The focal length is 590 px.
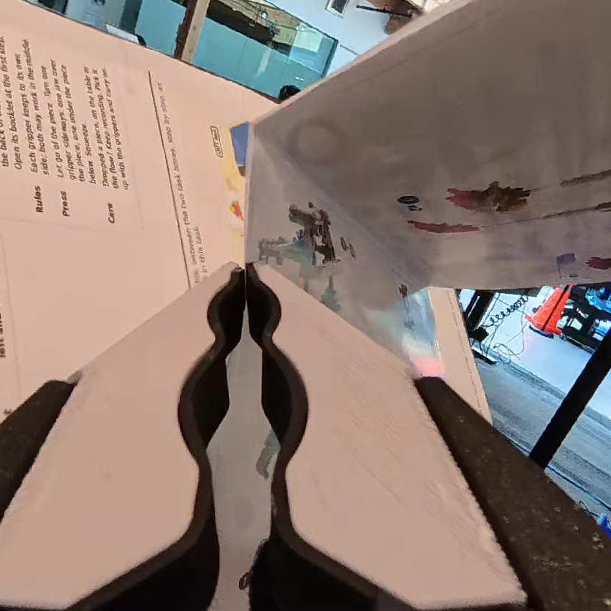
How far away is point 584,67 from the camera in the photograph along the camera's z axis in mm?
128

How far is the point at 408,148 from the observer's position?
159 millimetres

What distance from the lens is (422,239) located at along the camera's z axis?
20.6 cm

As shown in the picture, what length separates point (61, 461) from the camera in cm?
7.7

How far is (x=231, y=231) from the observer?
0.889ft

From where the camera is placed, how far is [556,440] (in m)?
1.568

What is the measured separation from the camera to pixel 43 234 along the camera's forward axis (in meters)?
0.198

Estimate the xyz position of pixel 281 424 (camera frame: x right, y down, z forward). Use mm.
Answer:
(-5, 21, 102)

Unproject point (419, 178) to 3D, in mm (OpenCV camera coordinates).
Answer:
(31, -35, 171)

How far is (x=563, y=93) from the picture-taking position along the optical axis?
0.444 ft

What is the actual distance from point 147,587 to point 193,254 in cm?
19.4

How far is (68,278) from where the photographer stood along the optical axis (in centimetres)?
20.0

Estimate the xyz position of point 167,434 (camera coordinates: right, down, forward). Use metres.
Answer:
(-0.020, 0.019, 0.083)
